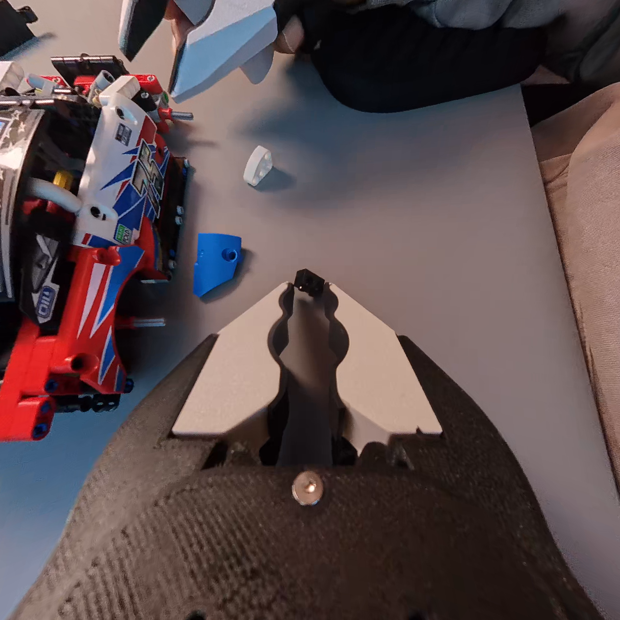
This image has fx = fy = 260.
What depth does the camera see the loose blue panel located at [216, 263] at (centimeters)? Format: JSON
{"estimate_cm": 15.4}

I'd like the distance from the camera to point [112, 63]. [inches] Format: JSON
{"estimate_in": 6.8}

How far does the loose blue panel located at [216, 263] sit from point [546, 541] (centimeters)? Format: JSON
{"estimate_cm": 16.1}

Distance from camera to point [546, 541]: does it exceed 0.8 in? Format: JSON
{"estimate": true}

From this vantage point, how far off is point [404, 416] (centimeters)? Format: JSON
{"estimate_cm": 6.8}

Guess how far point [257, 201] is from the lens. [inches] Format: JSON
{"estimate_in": 7.1}

